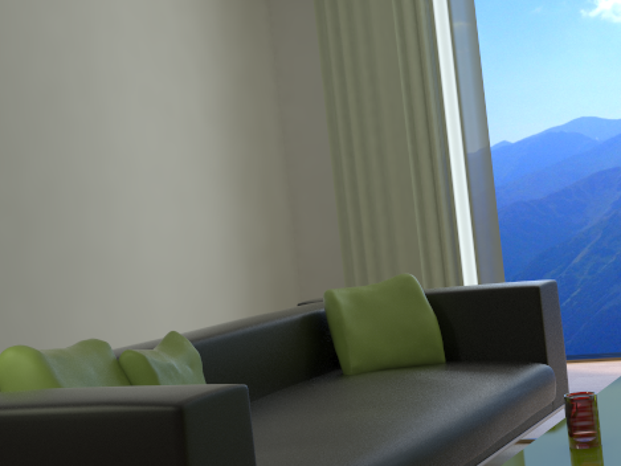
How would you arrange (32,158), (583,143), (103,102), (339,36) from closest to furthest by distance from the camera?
(32,158) < (103,102) < (339,36) < (583,143)

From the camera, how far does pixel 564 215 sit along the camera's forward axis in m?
12.4

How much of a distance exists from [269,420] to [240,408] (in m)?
1.08

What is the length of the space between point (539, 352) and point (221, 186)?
9.34 feet

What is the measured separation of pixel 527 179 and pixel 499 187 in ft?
1.03

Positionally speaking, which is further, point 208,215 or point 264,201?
point 264,201

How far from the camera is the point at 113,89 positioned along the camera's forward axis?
5856 mm

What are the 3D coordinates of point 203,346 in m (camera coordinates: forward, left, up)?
(3.64, 0.33, -0.35)

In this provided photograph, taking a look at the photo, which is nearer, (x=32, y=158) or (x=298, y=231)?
(x=32, y=158)

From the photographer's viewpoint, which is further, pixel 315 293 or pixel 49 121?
pixel 315 293

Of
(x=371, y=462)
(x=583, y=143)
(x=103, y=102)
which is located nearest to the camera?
(x=371, y=462)

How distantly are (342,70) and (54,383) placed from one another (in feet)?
15.0

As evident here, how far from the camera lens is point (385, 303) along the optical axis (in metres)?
4.32

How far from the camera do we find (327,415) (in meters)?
3.42

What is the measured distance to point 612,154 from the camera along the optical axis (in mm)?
12302

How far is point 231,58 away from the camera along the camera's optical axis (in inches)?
271

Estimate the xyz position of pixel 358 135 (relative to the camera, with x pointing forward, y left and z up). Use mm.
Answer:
(6958, -284, 577)

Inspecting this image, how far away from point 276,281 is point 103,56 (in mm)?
1896

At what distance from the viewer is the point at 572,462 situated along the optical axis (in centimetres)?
252

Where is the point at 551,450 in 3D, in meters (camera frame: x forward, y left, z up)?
(2.67, -0.55, -0.50)

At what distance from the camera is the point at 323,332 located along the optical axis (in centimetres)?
435

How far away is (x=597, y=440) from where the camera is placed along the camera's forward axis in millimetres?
2650

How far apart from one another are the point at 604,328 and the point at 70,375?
1028cm
